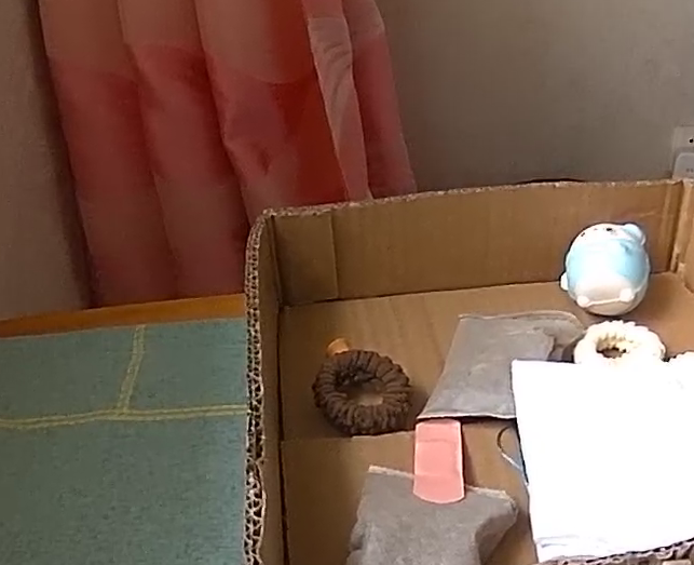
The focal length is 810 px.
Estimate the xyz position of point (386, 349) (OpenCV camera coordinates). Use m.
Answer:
(0.021, 0.035, 0.420)

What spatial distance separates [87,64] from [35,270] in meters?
0.20

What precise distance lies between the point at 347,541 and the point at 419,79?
3.148ft

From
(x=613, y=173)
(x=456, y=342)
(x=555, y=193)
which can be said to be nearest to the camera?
(x=456, y=342)

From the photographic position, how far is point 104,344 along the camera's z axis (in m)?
0.46

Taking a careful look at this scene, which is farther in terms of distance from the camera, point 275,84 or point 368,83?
point 368,83

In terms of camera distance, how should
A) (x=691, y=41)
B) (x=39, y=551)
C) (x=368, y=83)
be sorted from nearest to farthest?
(x=39, y=551)
(x=368, y=83)
(x=691, y=41)

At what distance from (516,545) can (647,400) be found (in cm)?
9.3

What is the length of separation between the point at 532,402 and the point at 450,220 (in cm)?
13.5

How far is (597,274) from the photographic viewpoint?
41.4 centimetres

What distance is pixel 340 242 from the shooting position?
443 mm

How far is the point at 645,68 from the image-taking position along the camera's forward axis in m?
1.19

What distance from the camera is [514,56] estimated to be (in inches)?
45.90

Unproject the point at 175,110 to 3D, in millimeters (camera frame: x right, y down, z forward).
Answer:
(-160, -165, 739)

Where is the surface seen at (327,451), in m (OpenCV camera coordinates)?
(-0.009, 0.075, 0.354)

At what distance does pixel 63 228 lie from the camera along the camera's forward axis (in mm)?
757

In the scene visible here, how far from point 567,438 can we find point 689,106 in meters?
1.08

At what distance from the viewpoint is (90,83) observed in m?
0.72

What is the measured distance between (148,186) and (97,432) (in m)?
0.42

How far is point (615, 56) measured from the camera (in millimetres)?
1174

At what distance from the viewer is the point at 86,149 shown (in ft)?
2.44

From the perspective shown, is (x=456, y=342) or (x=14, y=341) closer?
(x=456, y=342)

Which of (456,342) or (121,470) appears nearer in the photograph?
(121,470)
